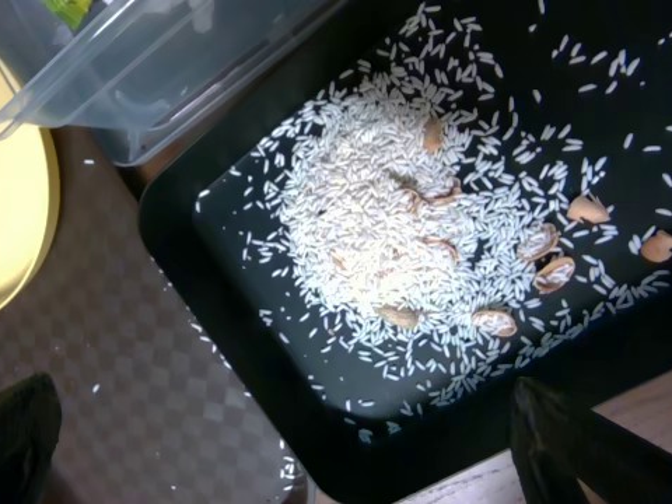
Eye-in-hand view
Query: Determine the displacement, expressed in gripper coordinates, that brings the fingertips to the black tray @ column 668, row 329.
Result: 6.2 inches to the right / 1.3 inches down / 3.2 inches forward
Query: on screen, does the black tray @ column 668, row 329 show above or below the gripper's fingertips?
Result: above
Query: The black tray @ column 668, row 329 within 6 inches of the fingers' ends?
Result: no
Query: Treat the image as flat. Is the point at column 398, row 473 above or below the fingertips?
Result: below
